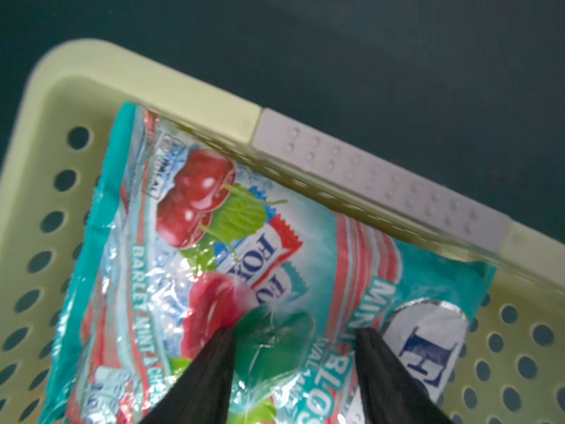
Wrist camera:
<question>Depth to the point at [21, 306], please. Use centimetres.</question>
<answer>Maybe 8.9 centimetres.</answer>
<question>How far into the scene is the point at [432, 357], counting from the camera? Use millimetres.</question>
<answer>The camera is 88 millimetres from the point at [432, 357].</answer>
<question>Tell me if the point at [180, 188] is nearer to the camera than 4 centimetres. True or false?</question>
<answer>False.</answer>
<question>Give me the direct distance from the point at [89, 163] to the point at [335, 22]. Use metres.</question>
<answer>0.151 metres</answer>
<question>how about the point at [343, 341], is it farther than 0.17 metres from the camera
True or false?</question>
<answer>False.</answer>
